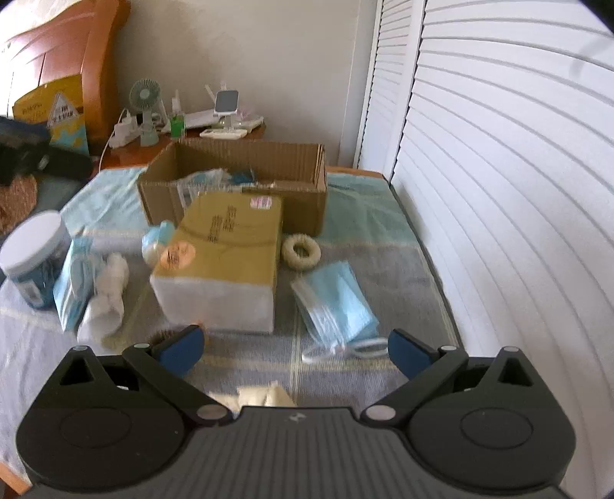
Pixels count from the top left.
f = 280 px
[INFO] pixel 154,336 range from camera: 20.4 centimeters
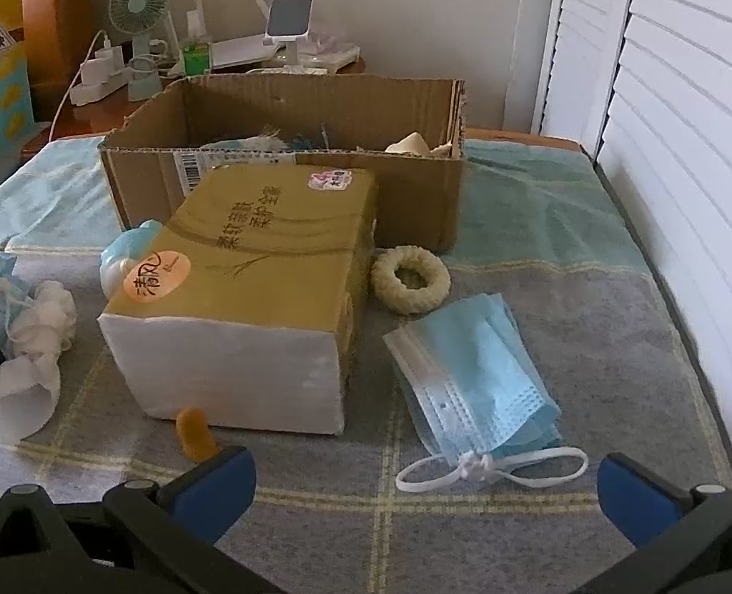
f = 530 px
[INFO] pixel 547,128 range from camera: 86.9 centimeters
